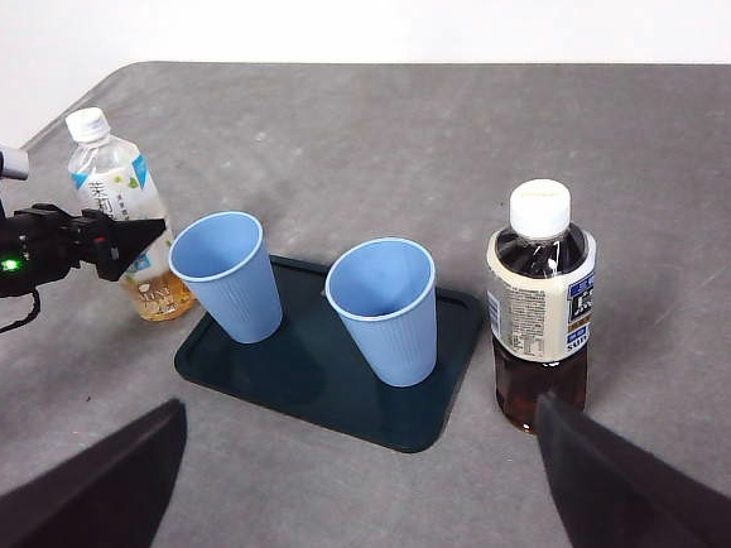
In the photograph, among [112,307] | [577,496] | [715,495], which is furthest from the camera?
[112,307]

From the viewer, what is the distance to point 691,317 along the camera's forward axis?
46.7 centimetres

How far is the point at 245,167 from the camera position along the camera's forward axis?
73.5 centimetres

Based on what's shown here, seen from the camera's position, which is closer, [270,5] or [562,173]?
[562,173]

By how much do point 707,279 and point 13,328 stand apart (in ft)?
2.248

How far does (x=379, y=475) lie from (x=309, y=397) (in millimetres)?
92

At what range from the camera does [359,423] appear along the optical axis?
456 millimetres

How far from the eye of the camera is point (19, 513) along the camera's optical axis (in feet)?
0.252

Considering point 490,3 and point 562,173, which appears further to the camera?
point 490,3

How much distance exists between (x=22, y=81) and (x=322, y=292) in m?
0.933

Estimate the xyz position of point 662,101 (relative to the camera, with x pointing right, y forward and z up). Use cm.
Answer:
(33.9, 65.8, 19.7)

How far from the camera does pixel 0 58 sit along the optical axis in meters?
1.091

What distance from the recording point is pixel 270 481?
44.2 centimetres

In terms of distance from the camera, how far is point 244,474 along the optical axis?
451mm

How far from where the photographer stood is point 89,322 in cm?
60.0

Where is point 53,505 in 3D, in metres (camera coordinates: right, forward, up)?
(-0.043, 0.079, -0.032)

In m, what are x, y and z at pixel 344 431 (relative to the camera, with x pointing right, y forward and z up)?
(-0.017, 0.455, -0.126)

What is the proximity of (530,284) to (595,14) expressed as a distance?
1.750 ft

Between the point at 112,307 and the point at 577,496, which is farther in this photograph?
the point at 112,307

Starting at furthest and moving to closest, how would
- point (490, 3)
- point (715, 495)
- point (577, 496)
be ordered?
point (490, 3) > point (577, 496) > point (715, 495)

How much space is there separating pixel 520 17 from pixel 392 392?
0.527m

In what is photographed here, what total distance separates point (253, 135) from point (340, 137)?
12.9 cm

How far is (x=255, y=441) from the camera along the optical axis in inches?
18.42
